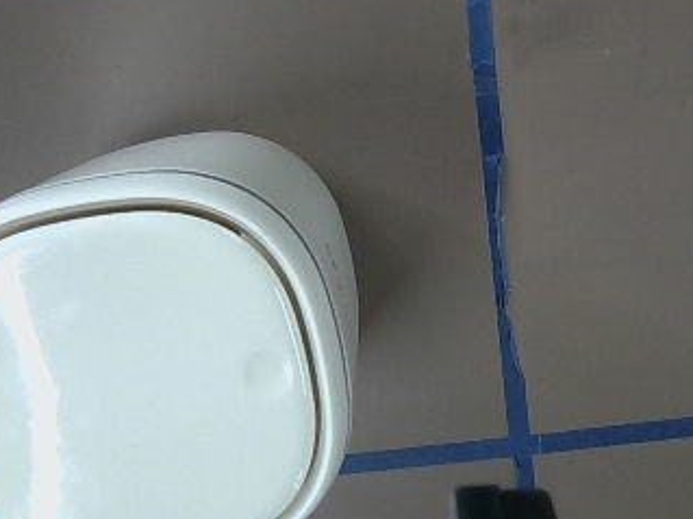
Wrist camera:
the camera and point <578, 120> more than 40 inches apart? no
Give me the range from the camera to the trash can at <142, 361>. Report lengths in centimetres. 32.0 centimetres
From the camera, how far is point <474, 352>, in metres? 0.457 metres
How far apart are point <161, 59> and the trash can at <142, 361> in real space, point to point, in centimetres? 16.1 centimetres
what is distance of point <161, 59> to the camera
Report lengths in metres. 0.430 metres
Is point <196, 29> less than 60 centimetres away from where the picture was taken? yes
